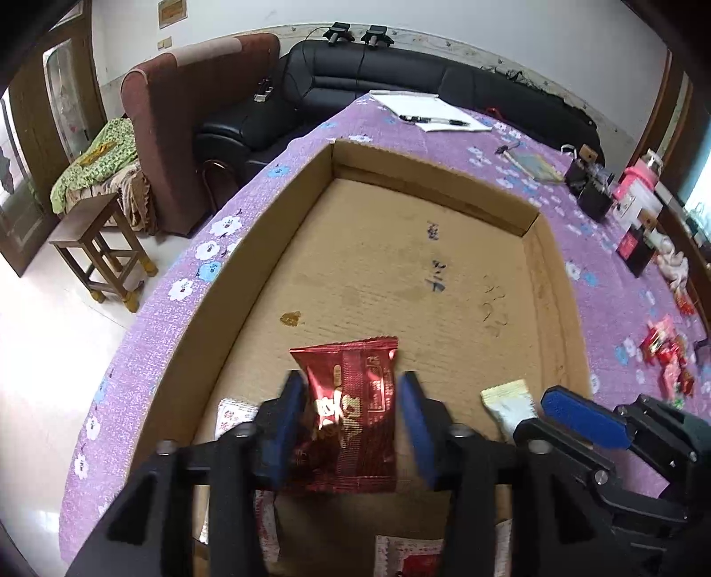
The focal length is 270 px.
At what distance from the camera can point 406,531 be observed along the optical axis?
0.095 metres

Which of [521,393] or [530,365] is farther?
[530,365]

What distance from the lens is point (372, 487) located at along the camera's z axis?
0.099m

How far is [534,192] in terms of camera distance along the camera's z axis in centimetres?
29.0

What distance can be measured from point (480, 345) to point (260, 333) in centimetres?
13.0

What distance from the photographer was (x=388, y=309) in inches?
6.34

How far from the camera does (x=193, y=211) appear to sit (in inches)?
44.38

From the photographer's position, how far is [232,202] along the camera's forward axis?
203mm

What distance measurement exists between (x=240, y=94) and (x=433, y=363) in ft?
4.844

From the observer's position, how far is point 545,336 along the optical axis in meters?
0.157

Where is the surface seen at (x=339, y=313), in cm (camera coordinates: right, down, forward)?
(-0.7, 0.4, 15.7)

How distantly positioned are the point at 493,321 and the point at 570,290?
6.5 centimetres

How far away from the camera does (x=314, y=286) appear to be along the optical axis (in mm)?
165

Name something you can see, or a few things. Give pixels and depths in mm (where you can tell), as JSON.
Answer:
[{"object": "red snack packet", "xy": [356, 400], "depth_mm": 112}, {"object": "shallow cardboard tray", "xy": [285, 249], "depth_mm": 179}, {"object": "wooden stool", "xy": [102, 249]}]

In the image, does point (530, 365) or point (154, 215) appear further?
point (154, 215)

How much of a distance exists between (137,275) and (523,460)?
4.894 feet

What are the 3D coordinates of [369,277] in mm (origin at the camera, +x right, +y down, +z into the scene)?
(12, -18, 173)

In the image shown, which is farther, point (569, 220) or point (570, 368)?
point (569, 220)
